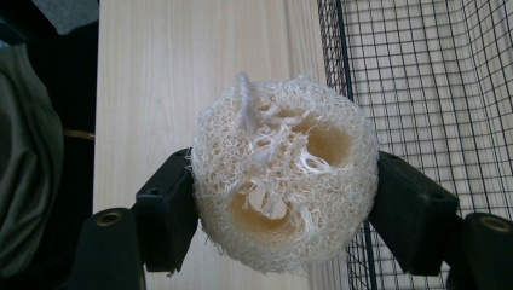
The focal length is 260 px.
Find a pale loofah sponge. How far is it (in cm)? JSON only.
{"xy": [283, 155], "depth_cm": 7.7}
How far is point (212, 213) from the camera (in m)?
0.08
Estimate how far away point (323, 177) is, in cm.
7.7
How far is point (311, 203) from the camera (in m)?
0.08
